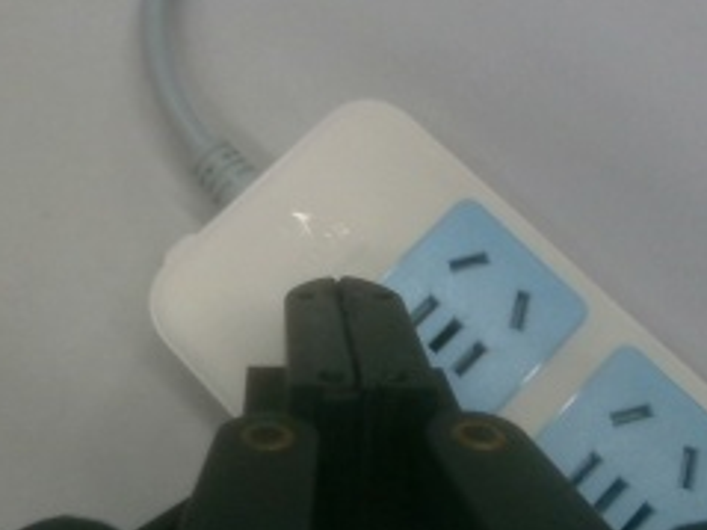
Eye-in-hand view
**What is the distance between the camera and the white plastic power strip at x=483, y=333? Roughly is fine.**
The depth is 13 cm.

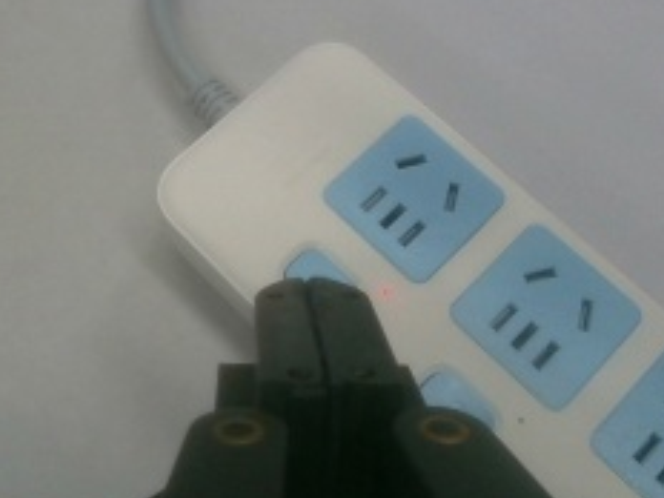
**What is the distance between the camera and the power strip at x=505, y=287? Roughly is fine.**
The depth is 16 cm.

